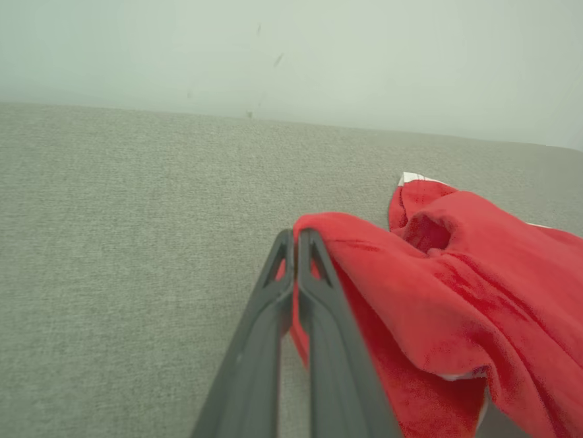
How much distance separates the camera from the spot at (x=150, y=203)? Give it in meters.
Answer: 0.204 meters.
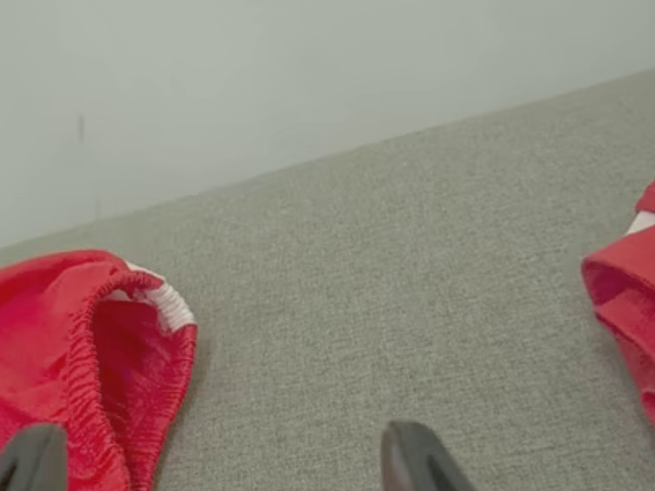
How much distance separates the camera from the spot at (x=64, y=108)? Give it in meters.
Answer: 0.584 meters.
